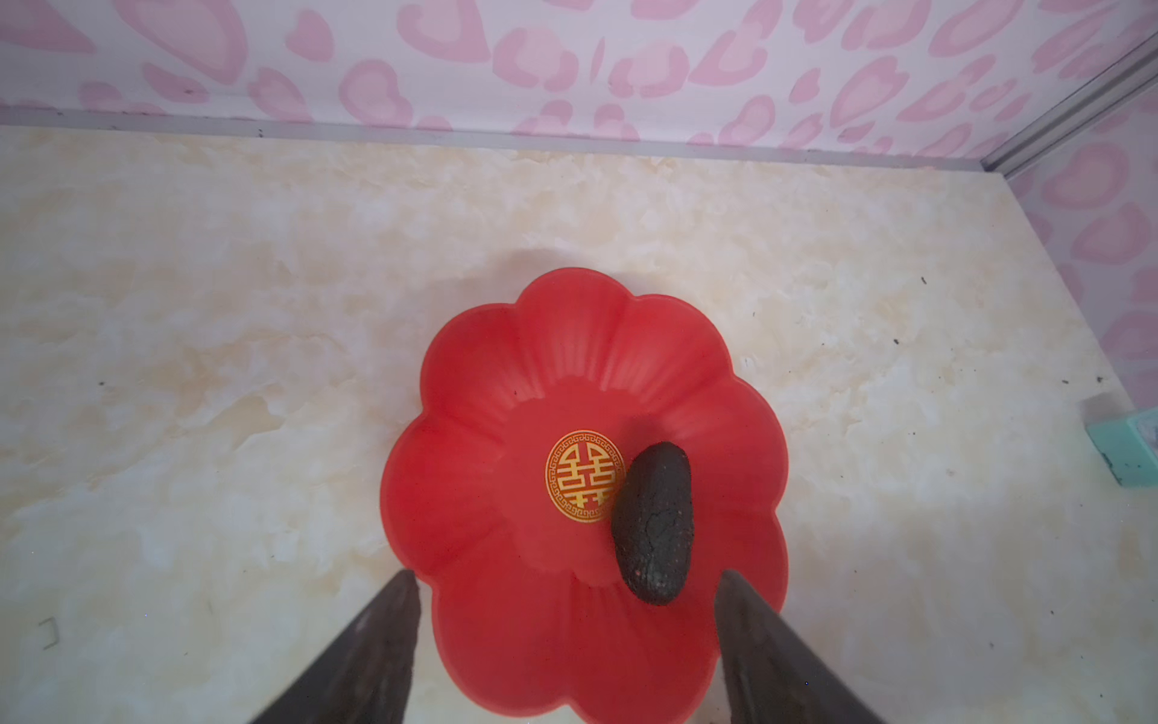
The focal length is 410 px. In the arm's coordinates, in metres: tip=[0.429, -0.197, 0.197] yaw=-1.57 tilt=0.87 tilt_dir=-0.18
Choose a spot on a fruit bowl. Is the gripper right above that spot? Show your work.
Fruit bowl: at (573, 375)
Where the gripper would land: (502, 561)
Gap right in the picture ~ 0.047 m
Gap up in the picture ~ 0.120 m
Picture right, in the arm's axes = (cos(yaw), sin(yaw)) = (cos(-1.57), sin(-1.57)) = (0.001, -1.000)
Picture up, in the arm's axes = (-sin(yaw), cos(yaw)) = (1.000, 0.001)
Move = gap right * picture right + gap up * picture up = 0.047 * (0.001, -1.000) + 0.120 * (1.000, 0.001) = (0.120, -0.047) m
New position = tip + move = (0.429, -0.197) + (0.120, -0.047) = (0.549, -0.244) m
Distance to move = sqrt(0.120**2 + (-0.047)**2) = 0.129 m
Lined up (within 0.02 m)? 0.129 >= 0.02, so no
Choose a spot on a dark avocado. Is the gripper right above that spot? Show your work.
Dark avocado: at (653, 526)
Where the gripper would land: (502, 561)
Gap right in the picture ~ 0.085 m
Gap up in the picture ~ 0.017 m
Picture right, in the arm's axes = (cos(yaw), sin(yaw)) = (cos(-1.57), sin(-1.57)) = (0.001, -1.000)
Picture up, in the arm's axes = (-sin(yaw), cos(yaw)) = (1.000, 0.001)
Move = gap right * picture right + gap up * picture up = 0.085 * (0.001, -1.000) + 0.017 * (1.000, 0.001) = (0.017, -0.085) m
New position = tip + move = (0.429, -0.197) + (0.017, -0.085) = (0.446, -0.282) m
Distance to move = sqrt(0.017**2 + (-0.085)**2) = 0.087 m
Lined up (within 0.02 m)? 0.087 >= 0.02, so no
